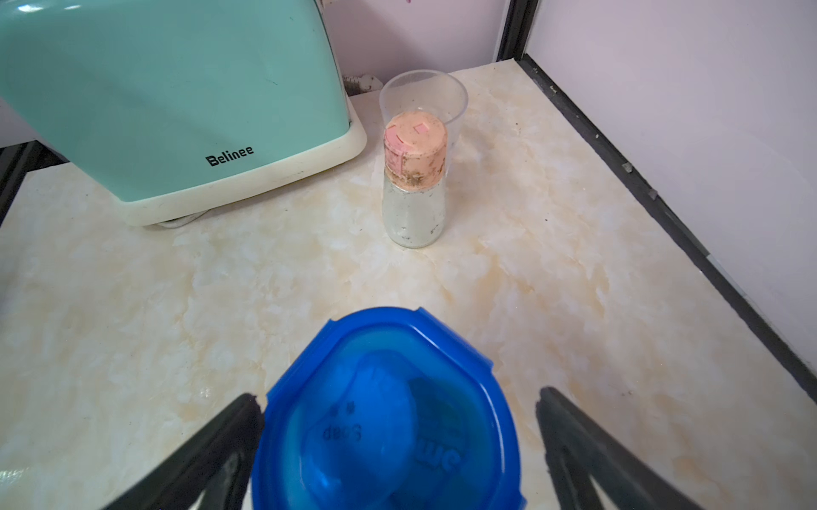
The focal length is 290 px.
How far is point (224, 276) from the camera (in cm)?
28.9
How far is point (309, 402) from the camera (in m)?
0.102
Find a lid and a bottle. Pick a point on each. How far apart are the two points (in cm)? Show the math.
Lid: at (389, 431), depth ≈ 9.4 cm
Bottle: at (415, 137), depth ≈ 20.7 cm
Gap in the image plane ≈ 13.1 cm
Depth gap = 20.7 - 9.4 = 11.3 cm
Total distance = √(gap in the image plane² + depth gap²) = √(13.1² + 11.3²) = 17.3 cm
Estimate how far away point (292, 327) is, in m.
0.261
